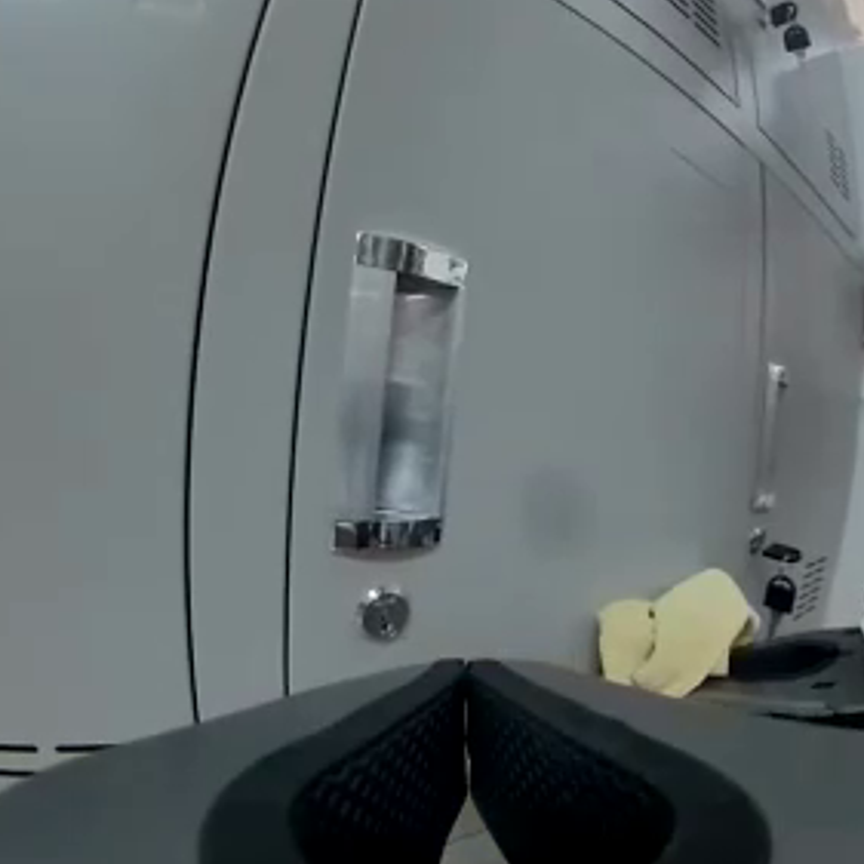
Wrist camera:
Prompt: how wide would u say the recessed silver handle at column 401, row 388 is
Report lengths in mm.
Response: 38 millimetres

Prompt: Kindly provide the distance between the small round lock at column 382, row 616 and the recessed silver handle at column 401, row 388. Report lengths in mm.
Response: 79 millimetres

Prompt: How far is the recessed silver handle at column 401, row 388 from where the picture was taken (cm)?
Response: 15.1 centimetres

